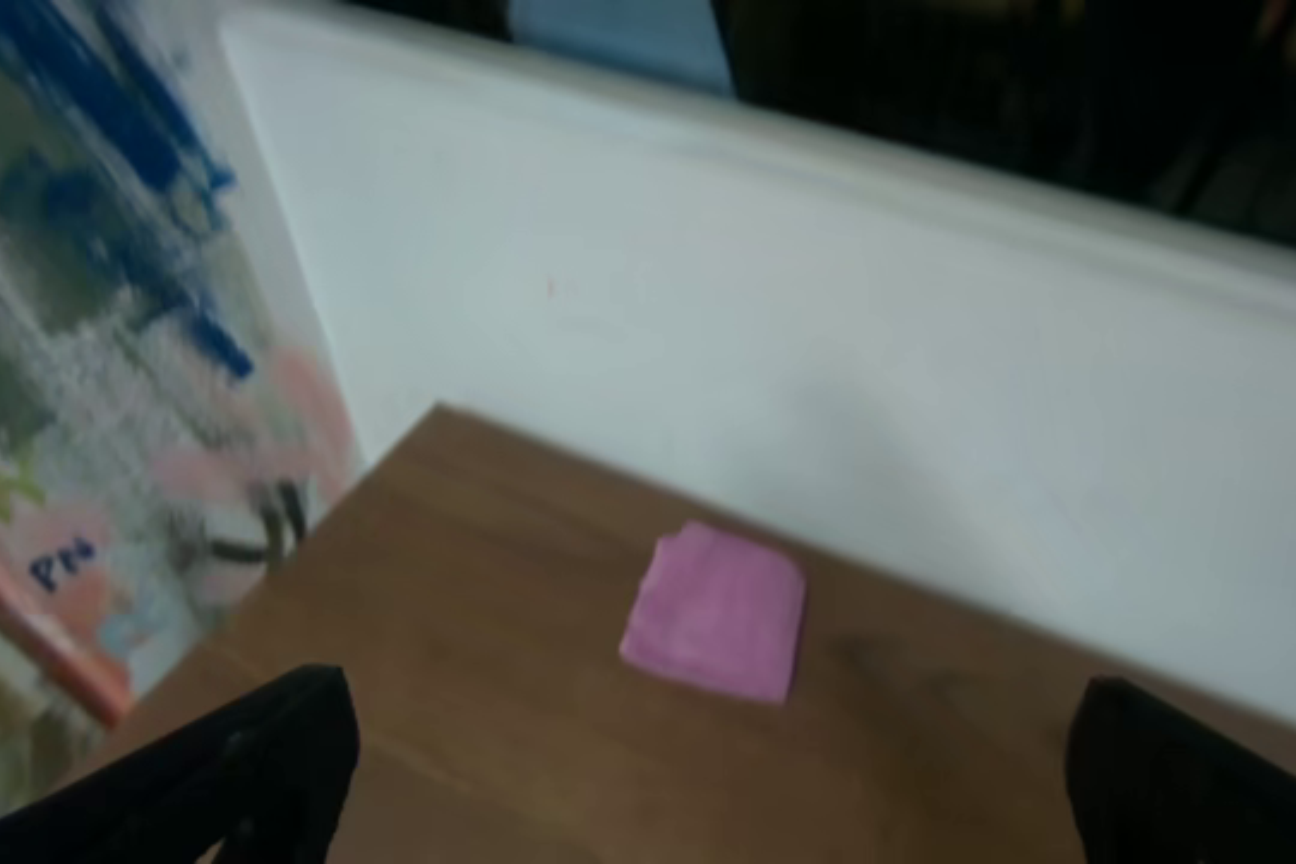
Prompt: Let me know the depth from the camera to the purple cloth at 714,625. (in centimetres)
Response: The range from the camera to the purple cloth at 714,625 is 70.2 cm.

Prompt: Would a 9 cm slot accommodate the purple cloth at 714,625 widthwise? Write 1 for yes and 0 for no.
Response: 0

